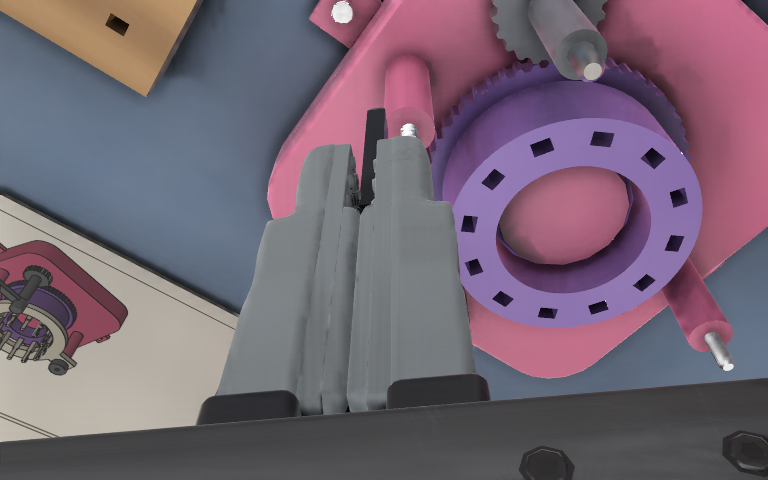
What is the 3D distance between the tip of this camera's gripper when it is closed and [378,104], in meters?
0.136

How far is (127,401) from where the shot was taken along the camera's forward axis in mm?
339

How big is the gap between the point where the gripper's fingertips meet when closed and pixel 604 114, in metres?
0.121

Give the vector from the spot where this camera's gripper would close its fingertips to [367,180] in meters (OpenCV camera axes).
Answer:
(-0.001, -0.003, 0.000)

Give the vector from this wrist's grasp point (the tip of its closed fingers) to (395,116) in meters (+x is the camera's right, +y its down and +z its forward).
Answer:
(0.006, -0.032, 0.075)

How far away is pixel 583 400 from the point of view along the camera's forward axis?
0.065 m

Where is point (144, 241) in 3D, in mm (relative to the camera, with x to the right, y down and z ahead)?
(-130, 1, 360)

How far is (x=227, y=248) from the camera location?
36.1 cm

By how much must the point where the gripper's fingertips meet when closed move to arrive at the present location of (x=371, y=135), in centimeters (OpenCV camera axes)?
(-0.1, -1.7, 2.1)

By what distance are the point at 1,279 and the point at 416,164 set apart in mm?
278

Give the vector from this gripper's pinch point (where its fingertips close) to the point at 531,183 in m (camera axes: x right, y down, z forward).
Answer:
(0.062, -0.012, 0.114)

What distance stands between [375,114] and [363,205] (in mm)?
49

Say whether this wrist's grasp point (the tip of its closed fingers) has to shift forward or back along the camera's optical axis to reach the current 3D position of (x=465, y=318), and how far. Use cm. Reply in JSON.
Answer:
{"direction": "back", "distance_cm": 6.1}

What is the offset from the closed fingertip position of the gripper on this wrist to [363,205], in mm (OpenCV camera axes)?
(-2, 3, -8)

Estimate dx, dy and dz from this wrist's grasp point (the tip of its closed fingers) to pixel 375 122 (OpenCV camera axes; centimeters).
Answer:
(0.0, -2.1, 2.7)

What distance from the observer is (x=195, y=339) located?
36.6 centimetres

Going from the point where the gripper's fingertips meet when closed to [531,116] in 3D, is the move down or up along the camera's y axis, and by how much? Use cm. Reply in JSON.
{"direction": "up", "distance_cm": 3.5}

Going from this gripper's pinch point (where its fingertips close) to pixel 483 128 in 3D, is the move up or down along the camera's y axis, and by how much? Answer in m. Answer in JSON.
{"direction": "up", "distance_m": 0.034}

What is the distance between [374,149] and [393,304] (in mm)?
77

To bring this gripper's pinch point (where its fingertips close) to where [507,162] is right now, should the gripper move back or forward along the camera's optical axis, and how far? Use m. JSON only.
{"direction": "forward", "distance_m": 0.091}
